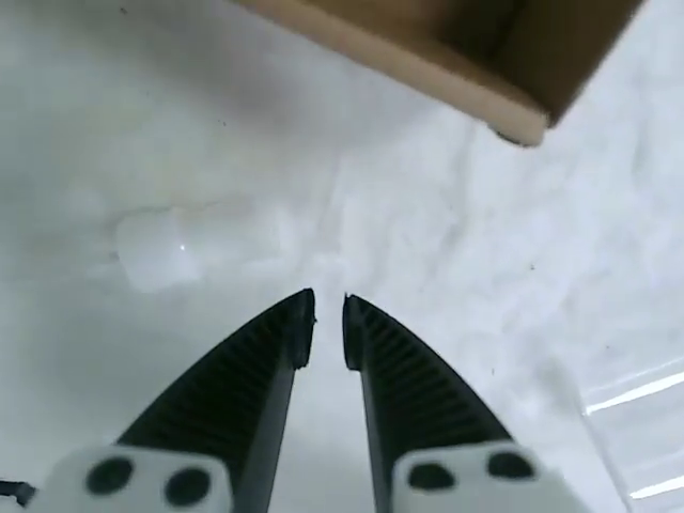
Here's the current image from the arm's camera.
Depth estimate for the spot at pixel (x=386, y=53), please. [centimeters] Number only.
7.2
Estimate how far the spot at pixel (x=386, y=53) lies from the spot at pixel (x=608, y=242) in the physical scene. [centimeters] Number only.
11.6
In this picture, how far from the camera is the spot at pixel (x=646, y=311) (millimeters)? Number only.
164
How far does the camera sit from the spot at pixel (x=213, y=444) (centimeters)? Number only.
8.4
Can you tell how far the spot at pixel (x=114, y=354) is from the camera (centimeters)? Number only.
18.2
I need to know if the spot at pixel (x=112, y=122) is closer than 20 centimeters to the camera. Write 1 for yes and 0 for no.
1
